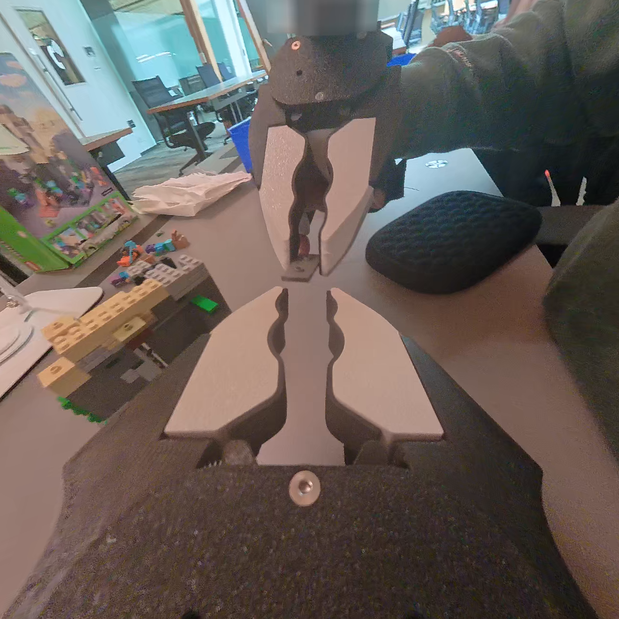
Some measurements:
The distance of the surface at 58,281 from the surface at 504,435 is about 0.590 metres.
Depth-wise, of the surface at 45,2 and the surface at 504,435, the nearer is the surface at 504,435.
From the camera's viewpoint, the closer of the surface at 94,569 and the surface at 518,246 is the surface at 94,569.
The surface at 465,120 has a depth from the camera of 0.239 metres.
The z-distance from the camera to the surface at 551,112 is 0.236 metres.
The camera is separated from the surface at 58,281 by 0.426 metres.
